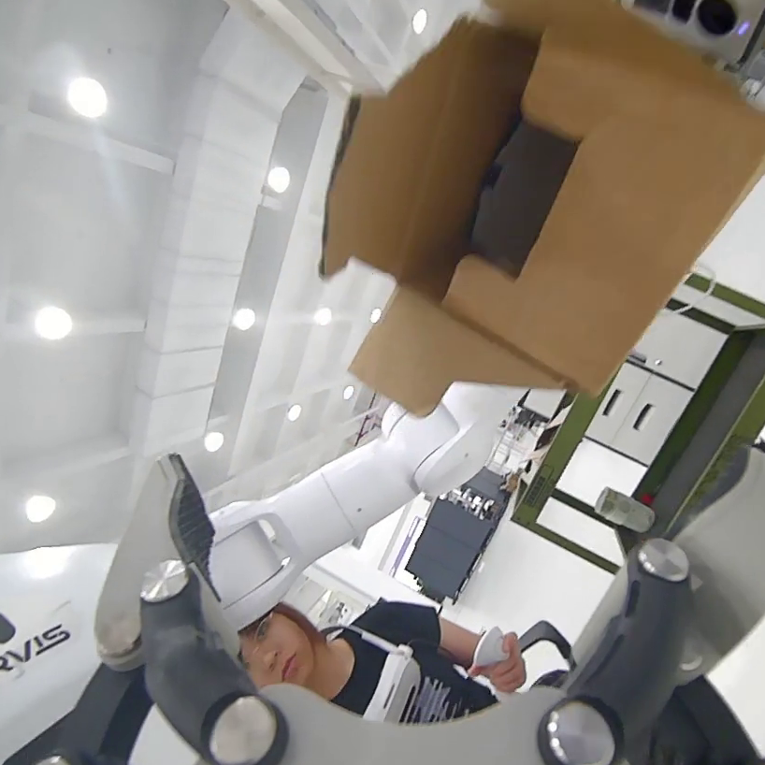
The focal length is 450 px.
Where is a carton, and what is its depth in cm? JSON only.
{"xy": [660, 148], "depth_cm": 10.3}
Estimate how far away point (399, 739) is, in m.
0.057
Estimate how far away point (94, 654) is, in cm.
26.2
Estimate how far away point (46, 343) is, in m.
3.357
